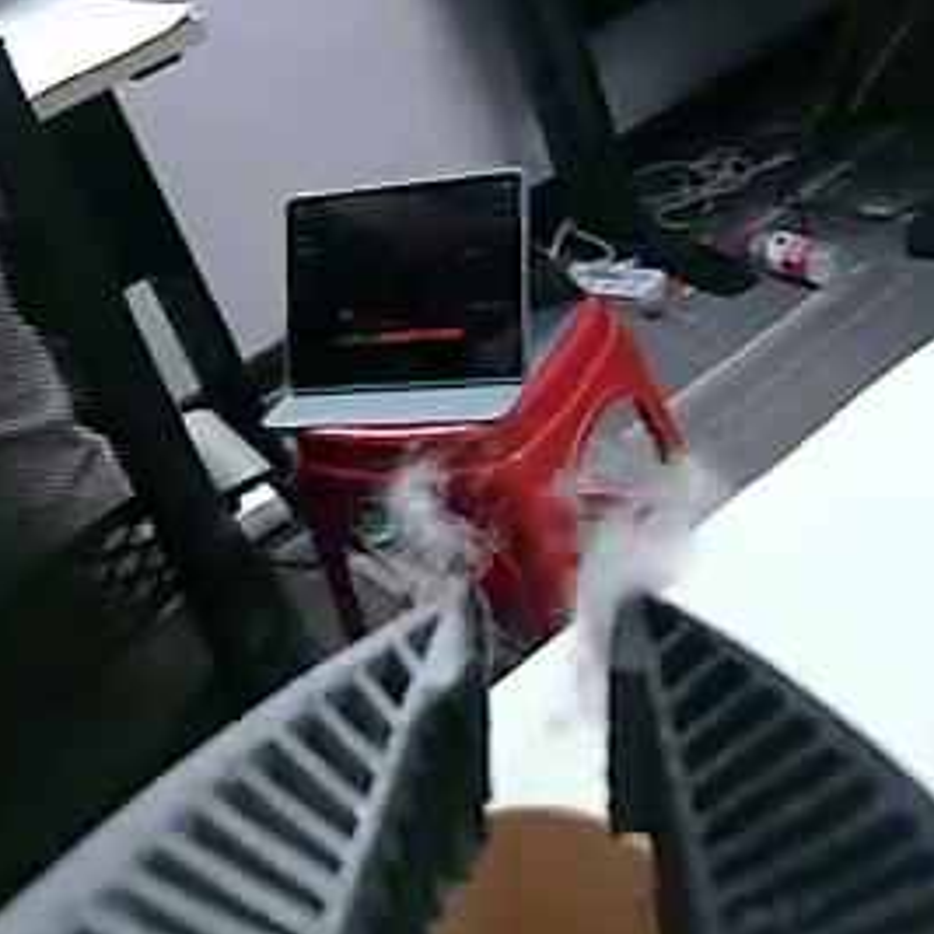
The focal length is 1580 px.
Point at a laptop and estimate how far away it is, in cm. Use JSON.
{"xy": [411, 274], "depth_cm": 140.3}
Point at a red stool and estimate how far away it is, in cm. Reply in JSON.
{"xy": [512, 467], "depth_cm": 133.5}
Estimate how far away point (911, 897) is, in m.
0.094
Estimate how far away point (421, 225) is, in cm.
140.0
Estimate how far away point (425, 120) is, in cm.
236.2
